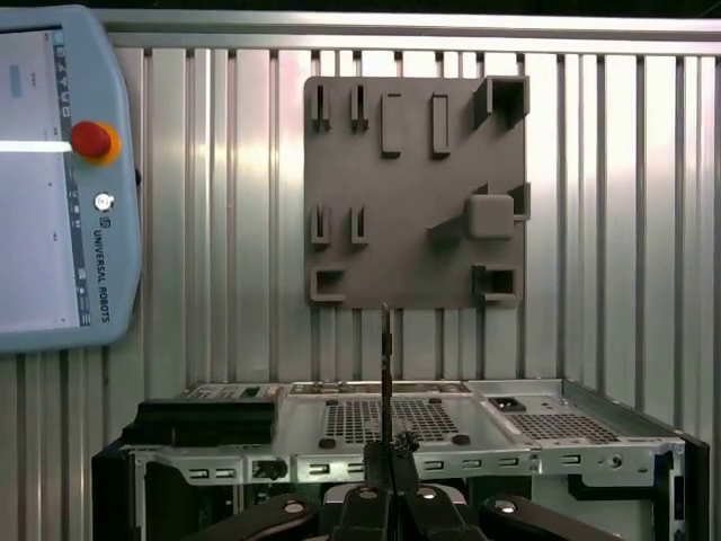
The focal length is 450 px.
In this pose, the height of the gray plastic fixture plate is 14.5 cm.
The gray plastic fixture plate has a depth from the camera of 41.9 cm.
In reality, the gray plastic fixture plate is 20.1 cm wide.
